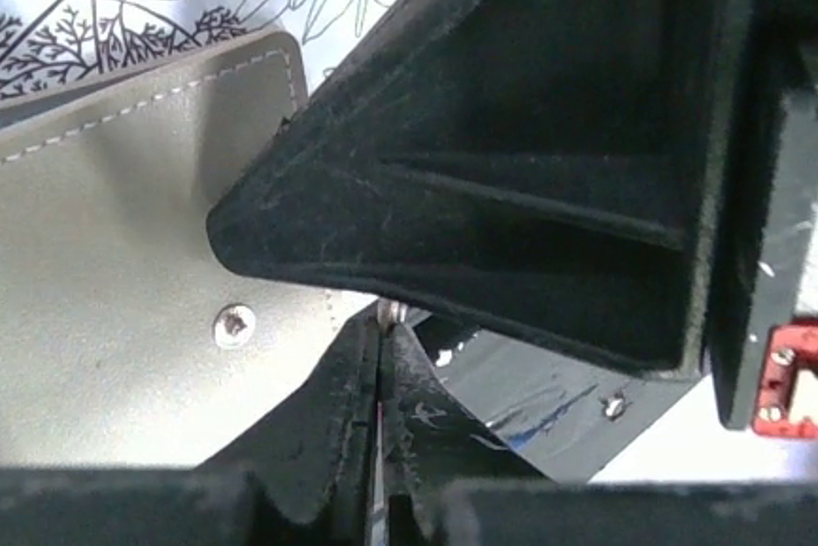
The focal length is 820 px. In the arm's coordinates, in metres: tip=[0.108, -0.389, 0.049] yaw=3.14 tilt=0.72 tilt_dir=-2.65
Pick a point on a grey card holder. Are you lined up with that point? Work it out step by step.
Grey card holder: at (25, 206)
Where the gripper would land if lowered vertically: (269, 249)
Offset right in the image ≈ -0.049 m
Offset up in the image ≈ 0.035 m
Image right, in the arm's axes = (cos(yaw), sin(yaw)) = (cos(3.14), sin(3.14)) = (-1.000, 0.002)
Image up, in the arm's axes = (-sin(yaw), cos(yaw)) = (-0.002, -1.000)
Move = offset right × image right + offset up × image up = -0.049 × (-1.000, 0.002) + 0.035 × (-0.002, -1.000) = (0.049, -0.035) m
Target = tip + move = (0.108, -0.389) + (0.049, -0.035) = (0.157, -0.424) m
Distance to move = √(0.049² + (-0.035)²) = 0.060 m
Lined up (within 0.02 m)? 0.060 ≥ 0.02, so no
